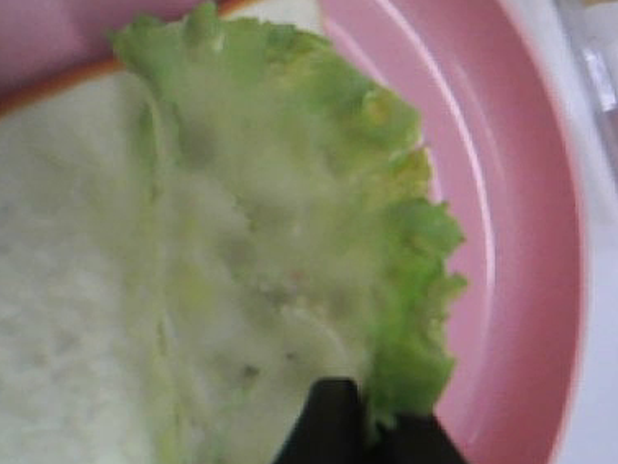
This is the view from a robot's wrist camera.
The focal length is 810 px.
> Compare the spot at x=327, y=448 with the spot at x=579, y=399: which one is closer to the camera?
the spot at x=327, y=448
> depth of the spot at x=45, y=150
15.4 centimetres
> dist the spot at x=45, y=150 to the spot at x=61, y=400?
4.7 centimetres
